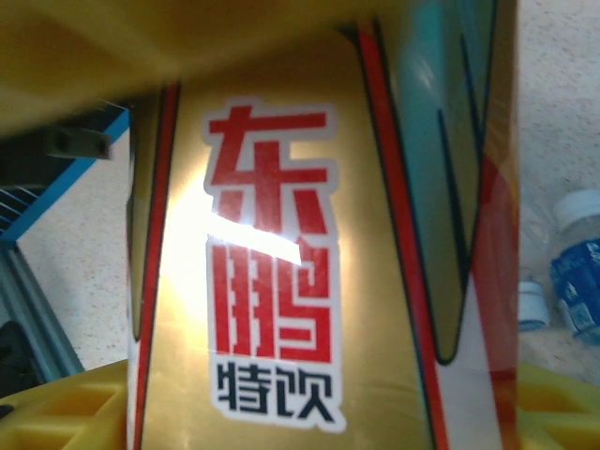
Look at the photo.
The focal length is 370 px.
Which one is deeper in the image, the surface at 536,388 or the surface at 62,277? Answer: surface at 62,277
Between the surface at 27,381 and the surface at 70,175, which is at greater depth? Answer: surface at 70,175
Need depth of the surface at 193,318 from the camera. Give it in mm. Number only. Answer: 56
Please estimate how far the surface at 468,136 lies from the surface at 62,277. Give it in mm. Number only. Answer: 521
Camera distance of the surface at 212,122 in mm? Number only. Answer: 56
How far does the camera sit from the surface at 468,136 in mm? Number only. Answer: 52
